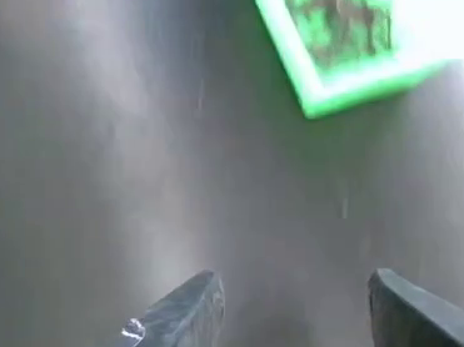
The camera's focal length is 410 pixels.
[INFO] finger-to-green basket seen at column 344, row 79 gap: 6.9 inches
